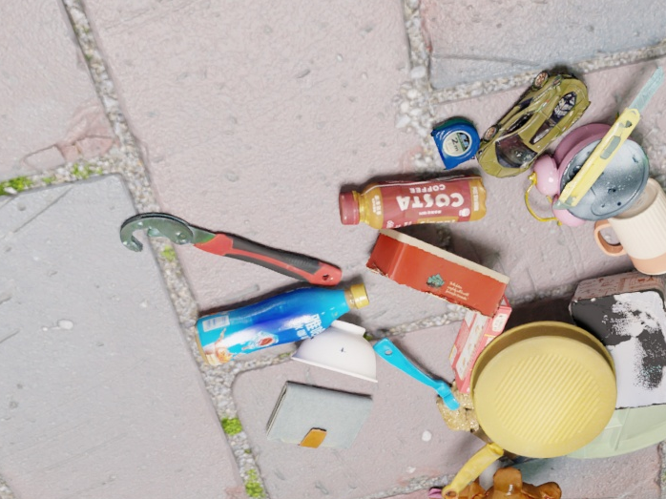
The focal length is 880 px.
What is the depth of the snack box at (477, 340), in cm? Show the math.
Edge pixels: (505, 296), (452, 389)
True size ≈ 14.6 cm
Size in the image = √((505 − 452)² + (389 − 296)²) = 107 px
Distance from the camera = focal length × true size / size in the image = 880 × 14.6 / 107 = 120.1 cm
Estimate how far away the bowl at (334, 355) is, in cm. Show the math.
Edge pixels: (292, 354), (376, 377)
True size ≈ 11.5 cm
Size in the image = √((376 − 292)² + (377 − 354)²) = 87 px
Distance from the camera = focal length × true size / size in the image = 880 × 11.5 / 87 = 116.3 cm
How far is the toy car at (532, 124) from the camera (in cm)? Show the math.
Edge pixels: (577, 77), (488, 174)
True size ≈ 15.8 cm
Size in the image = √((577 − 488)² + (174 − 77)²) = 132 px
Distance from the camera = focal length × true size / size in the image = 880 × 15.8 / 132 = 105.3 cm
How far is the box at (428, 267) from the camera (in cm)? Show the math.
Edge pixels: (372, 247), (503, 300)
True size ≈ 17.7 cm
Size in the image = √((503 − 372)² + (300 − 247)²) = 141 px
Distance from the camera = focal length × true size / size in the image = 880 × 17.7 / 141 = 110.5 cm
